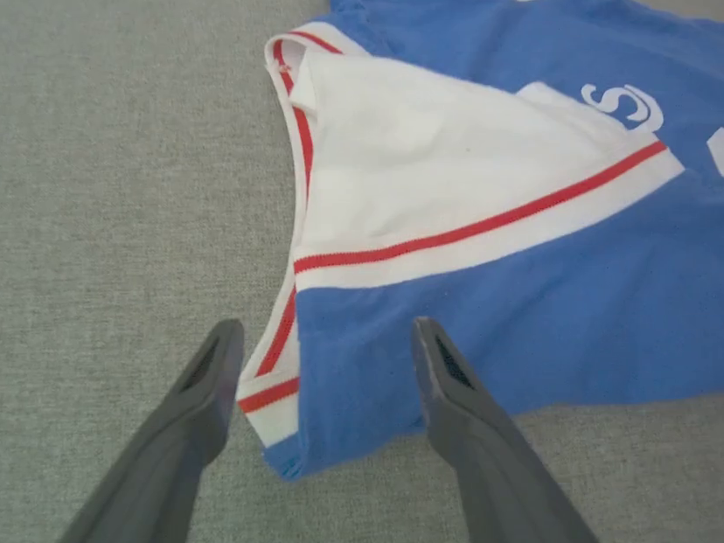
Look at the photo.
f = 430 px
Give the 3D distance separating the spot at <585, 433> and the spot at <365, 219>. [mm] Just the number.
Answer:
108
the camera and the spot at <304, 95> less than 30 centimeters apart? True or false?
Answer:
True.
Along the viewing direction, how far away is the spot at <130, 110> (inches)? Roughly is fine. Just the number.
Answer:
7
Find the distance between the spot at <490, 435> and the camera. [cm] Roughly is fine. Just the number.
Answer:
7
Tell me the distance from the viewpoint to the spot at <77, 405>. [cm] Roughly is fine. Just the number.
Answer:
13
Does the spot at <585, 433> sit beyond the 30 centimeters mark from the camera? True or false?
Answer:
False.
